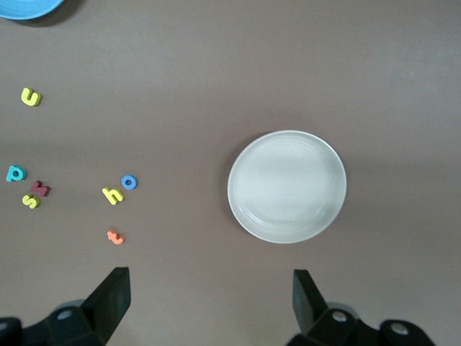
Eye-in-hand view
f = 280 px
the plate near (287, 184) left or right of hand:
Right.
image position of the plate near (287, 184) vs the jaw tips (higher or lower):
Higher.
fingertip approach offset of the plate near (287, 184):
324 mm.
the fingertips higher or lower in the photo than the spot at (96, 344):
Higher.
